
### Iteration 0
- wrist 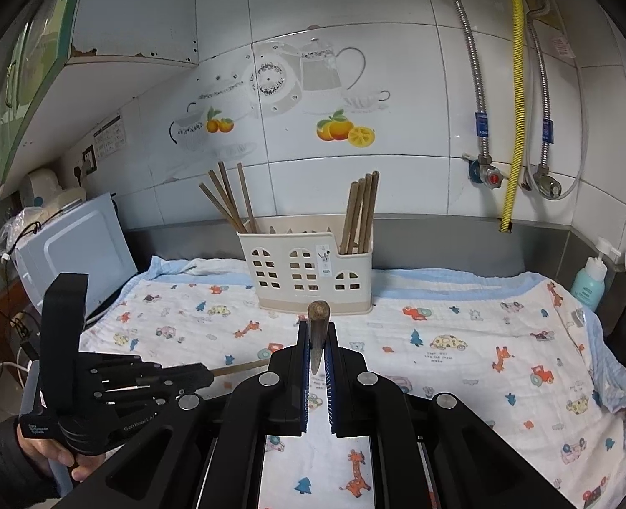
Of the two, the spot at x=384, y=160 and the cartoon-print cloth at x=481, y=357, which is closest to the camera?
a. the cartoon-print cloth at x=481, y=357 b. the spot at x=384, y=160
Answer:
a.
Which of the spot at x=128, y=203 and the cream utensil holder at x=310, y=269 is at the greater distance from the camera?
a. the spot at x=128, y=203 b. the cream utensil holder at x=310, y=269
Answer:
a.

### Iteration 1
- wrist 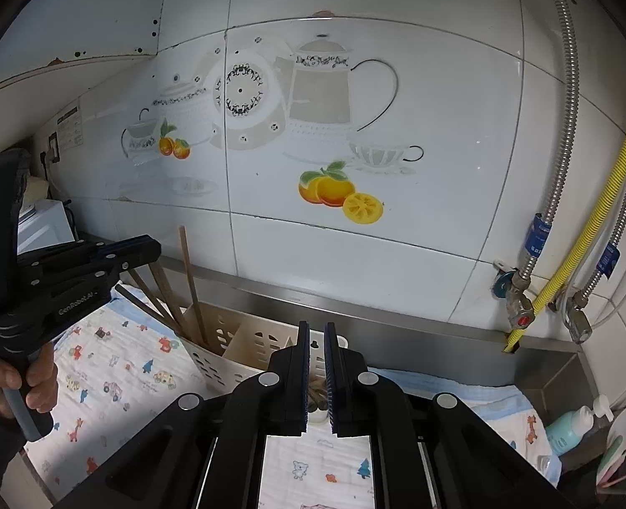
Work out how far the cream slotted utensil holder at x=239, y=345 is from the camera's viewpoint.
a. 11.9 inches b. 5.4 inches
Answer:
a.
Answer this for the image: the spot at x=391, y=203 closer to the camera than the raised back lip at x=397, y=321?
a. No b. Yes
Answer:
b.
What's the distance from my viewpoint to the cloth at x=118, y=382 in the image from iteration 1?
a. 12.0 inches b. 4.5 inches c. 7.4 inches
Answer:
a.
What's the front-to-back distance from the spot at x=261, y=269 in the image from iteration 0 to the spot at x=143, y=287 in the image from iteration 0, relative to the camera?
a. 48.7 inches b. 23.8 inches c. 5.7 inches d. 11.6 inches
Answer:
c.

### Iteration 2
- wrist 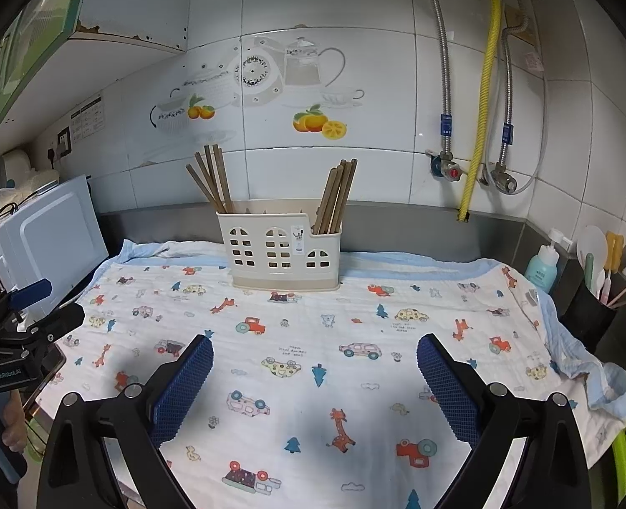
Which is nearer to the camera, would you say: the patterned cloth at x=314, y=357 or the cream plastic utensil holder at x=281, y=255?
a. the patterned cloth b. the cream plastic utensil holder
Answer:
a.
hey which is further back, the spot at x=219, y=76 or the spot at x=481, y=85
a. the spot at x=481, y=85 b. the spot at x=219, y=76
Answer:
b.

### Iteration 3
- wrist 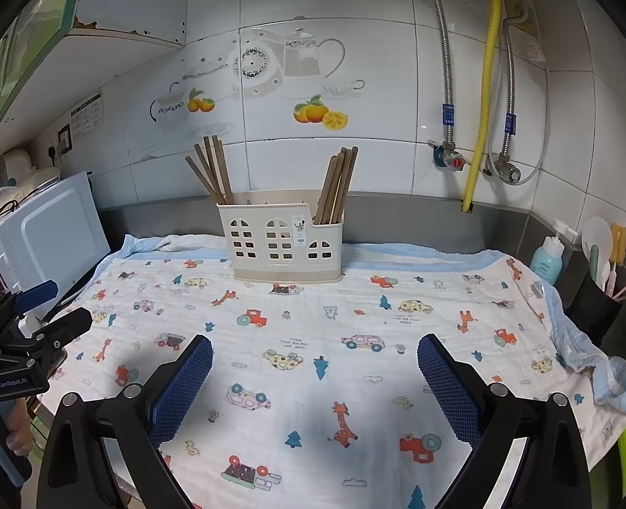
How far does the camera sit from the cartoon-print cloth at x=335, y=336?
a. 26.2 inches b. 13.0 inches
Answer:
b.
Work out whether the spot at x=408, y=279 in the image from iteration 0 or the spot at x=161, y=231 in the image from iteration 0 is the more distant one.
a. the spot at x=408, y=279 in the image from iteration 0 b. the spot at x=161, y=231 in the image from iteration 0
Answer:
b.
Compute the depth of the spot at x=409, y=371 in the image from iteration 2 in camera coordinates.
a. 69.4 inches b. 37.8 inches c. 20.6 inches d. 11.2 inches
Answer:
d.
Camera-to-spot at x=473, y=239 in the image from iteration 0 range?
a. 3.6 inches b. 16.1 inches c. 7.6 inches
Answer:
b.
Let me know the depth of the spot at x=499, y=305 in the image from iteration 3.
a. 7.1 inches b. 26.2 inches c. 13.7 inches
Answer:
c.
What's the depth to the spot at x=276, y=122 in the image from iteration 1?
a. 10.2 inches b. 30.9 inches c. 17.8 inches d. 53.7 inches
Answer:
a.
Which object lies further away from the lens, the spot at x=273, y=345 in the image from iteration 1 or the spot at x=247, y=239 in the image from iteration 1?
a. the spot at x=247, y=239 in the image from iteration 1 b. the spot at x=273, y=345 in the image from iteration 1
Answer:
a.
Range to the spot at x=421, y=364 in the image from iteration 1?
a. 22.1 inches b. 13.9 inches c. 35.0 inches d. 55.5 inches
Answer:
b.
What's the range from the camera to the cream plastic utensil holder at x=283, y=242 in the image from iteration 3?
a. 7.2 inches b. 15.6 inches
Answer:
b.
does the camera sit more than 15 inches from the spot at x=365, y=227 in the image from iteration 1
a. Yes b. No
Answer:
b.
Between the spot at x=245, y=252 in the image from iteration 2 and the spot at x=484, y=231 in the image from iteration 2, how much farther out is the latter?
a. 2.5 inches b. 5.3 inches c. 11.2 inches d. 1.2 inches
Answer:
a.
